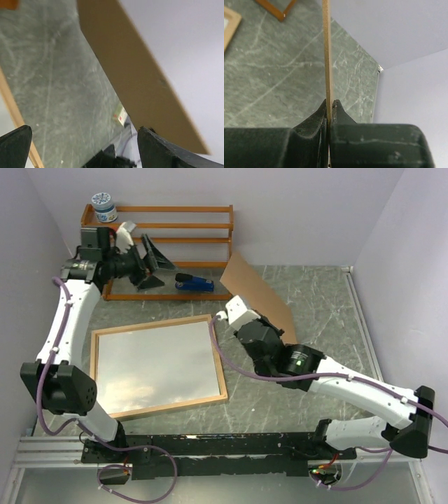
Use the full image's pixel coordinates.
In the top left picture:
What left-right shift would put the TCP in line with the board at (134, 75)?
right by 8.1 cm
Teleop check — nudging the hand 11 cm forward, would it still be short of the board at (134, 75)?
yes
